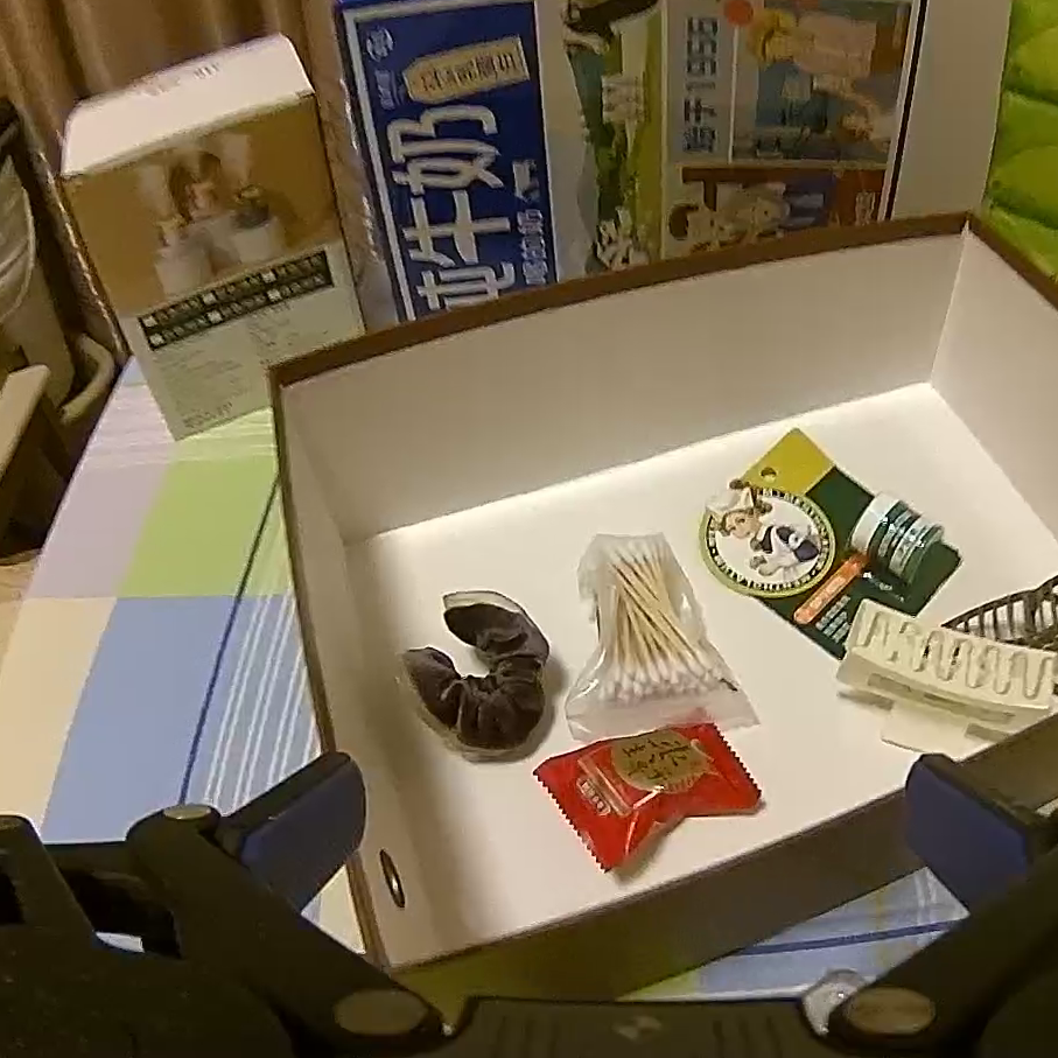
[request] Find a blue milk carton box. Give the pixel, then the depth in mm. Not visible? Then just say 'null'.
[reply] (630, 103), 378 mm
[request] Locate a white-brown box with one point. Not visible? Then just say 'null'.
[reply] (210, 231)
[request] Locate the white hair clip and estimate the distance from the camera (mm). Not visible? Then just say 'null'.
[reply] (951, 680), 311 mm
